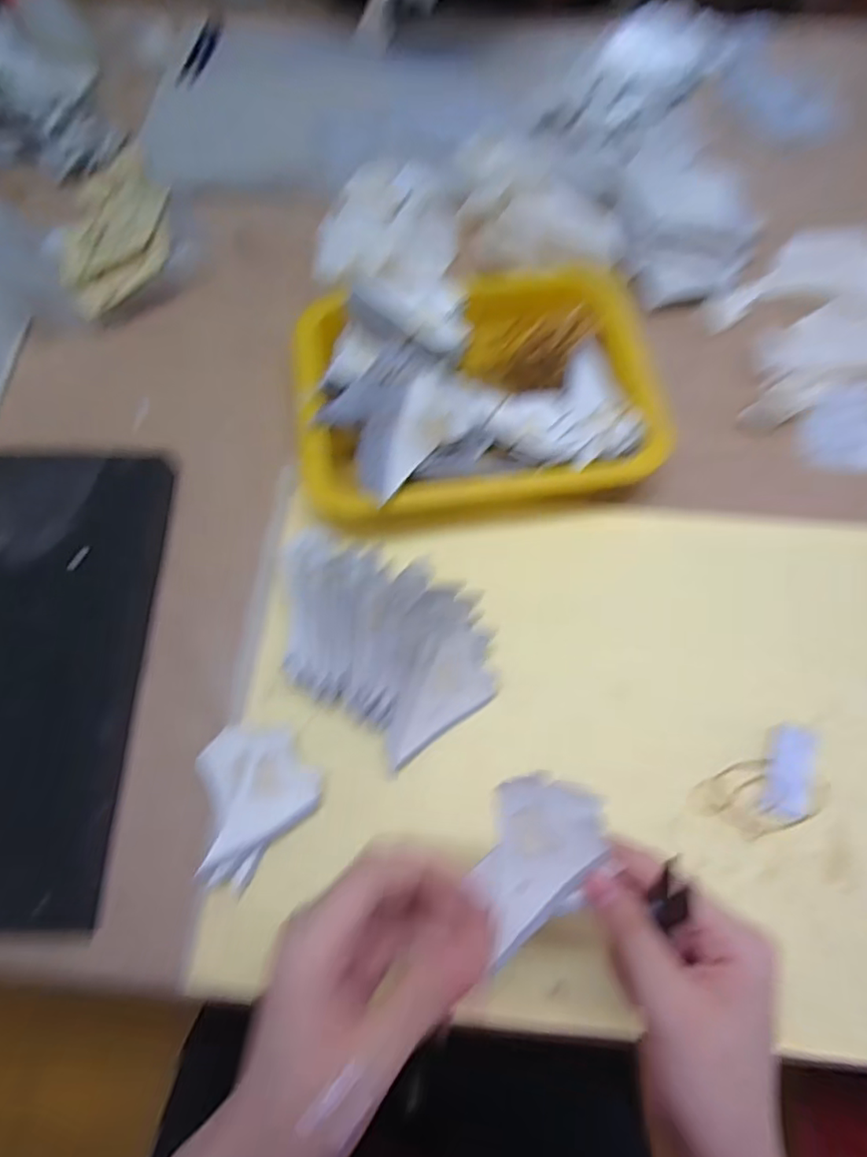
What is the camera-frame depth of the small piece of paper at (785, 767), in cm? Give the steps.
Edges: (795, 725), (783, 823)
Actual size across the line of sight: about 6.0 cm
Size in the image = sqrt((795 - 783)^2 + (823 - 725)^2) = 99 px
Focal length: about 590 px
Depth = focal length * actual size / size in the image = 590 * 6.0 / 99 = 35.8 cm
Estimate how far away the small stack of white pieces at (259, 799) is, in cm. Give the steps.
Edges: (241, 725), (241, 892)
Actual size across the line of sight: about 9.9 cm
Size in the image = 892 - 725 = 167 px
Depth = focal length * actual size / size in the image = 590 * 9.9 / 167 = 35.0 cm
